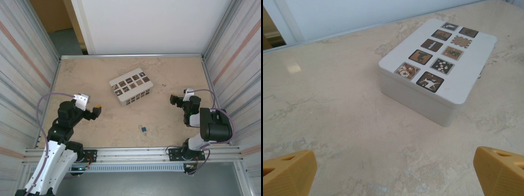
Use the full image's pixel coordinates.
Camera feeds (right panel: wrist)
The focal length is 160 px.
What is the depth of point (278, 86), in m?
0.396
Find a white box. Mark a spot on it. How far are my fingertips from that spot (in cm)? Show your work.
Where the fingertips would meet: at (395, 157), depth ≈ 9.3 cm
White box: at (438, 77), depth ≈ 29.0 cm
Ahead = object depth - fingertip depth = 29.0 - 9.3 = 19.7 cm
Right of the fingertips ≈ 8.2 cm
Down from the fingertips ≈ -7.1 cm
Straight-line distance = √(ahead² + right² + down²) = √(19.7² + 8.2² + (-7.1)²) = 22.5 cm
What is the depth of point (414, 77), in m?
0.293
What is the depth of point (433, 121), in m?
0.331
